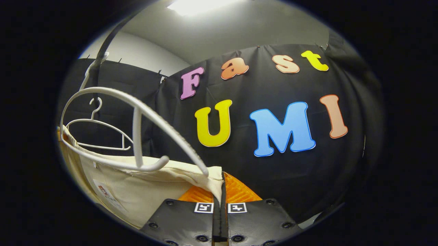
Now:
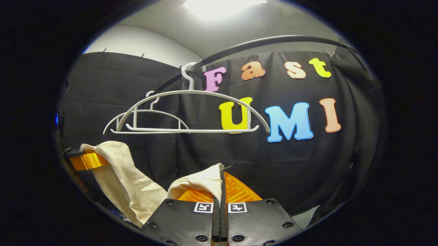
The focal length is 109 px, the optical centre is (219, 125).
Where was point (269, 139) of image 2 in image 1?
[256, 153]
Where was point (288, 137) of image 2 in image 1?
[282, 149]
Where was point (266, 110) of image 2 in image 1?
[251, 116]
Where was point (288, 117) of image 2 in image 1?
[281, 122]
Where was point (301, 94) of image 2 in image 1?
[296, 92]
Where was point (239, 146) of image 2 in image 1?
[218, 162]
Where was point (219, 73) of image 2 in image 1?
[196, 75]
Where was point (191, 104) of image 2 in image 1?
[166, 112]
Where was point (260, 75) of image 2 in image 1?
[243, 72]
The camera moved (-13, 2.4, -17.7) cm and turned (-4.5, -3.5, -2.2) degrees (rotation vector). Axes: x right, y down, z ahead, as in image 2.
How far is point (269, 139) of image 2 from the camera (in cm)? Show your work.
In image 1: (256, 153)
Lens distortion: too large to triangulate
Depth ≈ 74.1 cm
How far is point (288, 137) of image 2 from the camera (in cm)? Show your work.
In image 1: (282, 149)
Lens distortion: too large to triangulate
Depth ≈ 67.3 cm
